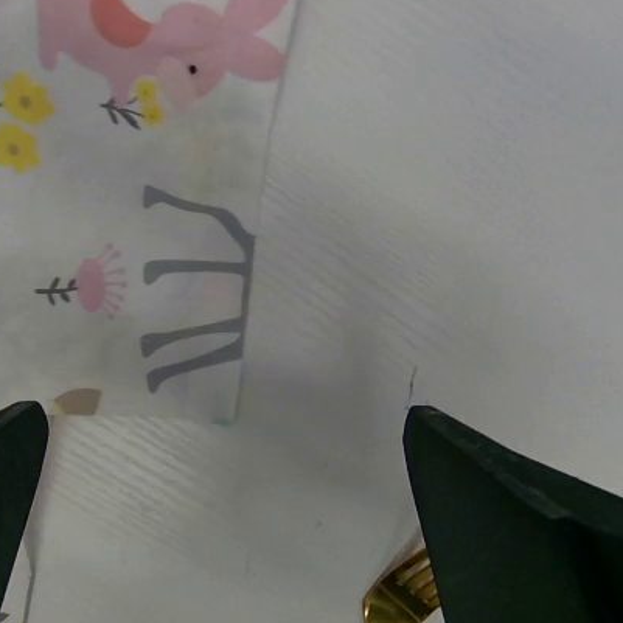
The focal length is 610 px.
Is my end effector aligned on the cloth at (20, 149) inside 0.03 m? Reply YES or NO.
NO
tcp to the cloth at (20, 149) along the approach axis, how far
0.091 m
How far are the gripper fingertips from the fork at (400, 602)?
0.132 m
